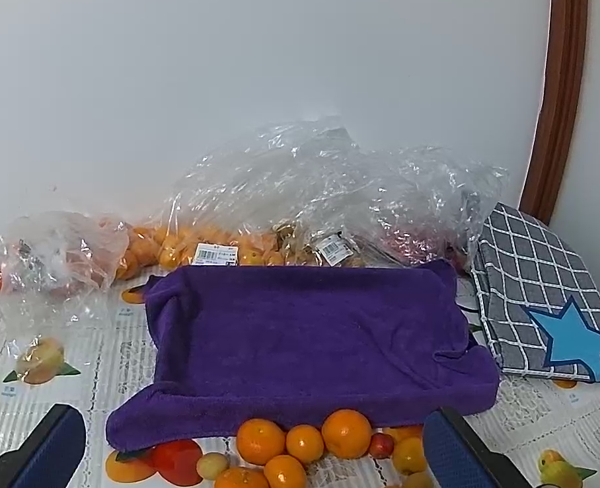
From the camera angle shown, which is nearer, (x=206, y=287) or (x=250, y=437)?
(x=250, y=437)

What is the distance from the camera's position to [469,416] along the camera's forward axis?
1.177 ft

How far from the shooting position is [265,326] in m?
0.448

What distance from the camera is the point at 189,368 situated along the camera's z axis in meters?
0.380

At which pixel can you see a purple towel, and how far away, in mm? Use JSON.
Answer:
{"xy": [308, 343], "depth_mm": 431}

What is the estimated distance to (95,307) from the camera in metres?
0.433

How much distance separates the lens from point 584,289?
52.7 cm

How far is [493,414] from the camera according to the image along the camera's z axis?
1.189 ft

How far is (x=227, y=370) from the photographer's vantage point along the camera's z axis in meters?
0.384

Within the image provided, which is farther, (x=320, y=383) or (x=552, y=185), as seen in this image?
(x=552, y=185)

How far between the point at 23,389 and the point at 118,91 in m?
0.407

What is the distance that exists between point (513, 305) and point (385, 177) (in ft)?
0.822

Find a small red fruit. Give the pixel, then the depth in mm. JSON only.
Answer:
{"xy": [382, 446], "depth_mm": 308}

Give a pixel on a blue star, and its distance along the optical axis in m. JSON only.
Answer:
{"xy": [577, 342], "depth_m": 0.440}

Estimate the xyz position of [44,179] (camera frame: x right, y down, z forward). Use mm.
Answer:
(-380, -108, 523)

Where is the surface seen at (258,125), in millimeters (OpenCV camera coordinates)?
(-59, -177, 584)

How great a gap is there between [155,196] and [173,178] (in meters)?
0.040

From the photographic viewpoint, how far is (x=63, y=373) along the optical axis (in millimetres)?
351

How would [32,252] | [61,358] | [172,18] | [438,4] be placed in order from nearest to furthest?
[61,358]
[32,252]
[172,18]
[438,4]

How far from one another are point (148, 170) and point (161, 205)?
0.058 meters
